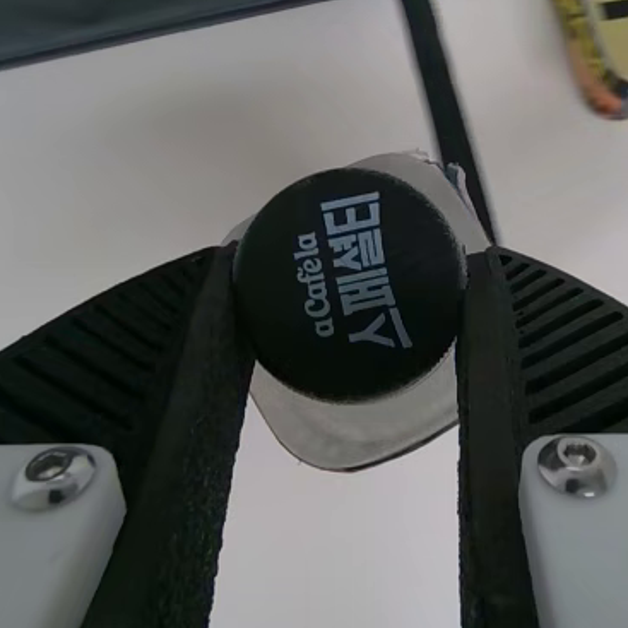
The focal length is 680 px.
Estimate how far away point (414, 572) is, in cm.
29.0
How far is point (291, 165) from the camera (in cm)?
34.3
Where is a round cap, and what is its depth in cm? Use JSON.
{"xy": [351, 271], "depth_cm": 10.7}
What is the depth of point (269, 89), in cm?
35.5
